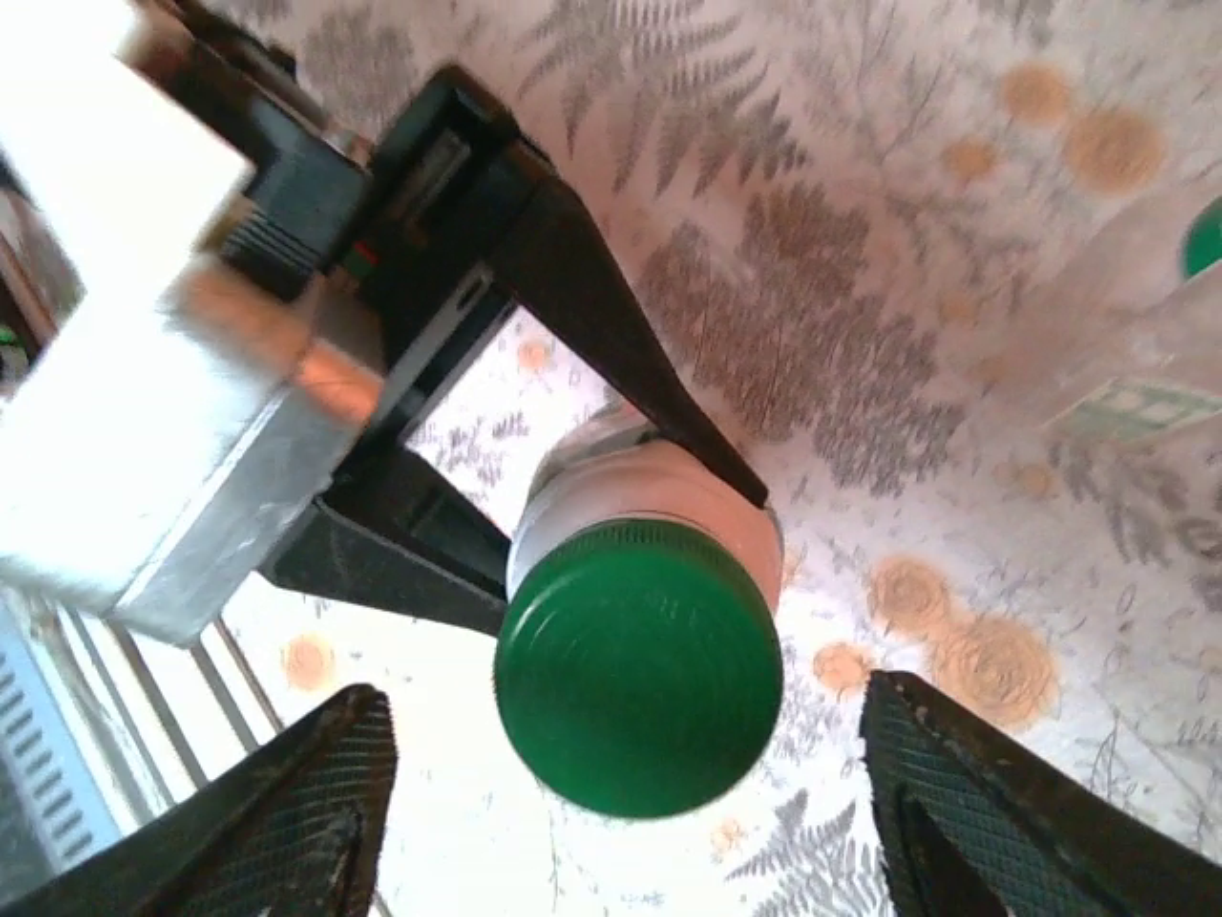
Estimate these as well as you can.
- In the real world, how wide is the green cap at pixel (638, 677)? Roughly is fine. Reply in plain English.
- I'd say 4 centimeters.
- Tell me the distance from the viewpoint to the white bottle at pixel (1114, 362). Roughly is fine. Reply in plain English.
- About 21 centimeters from the camera.
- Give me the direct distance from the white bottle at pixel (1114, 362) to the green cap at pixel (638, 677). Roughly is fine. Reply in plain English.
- Roughly 19 centimeters in a straight line.
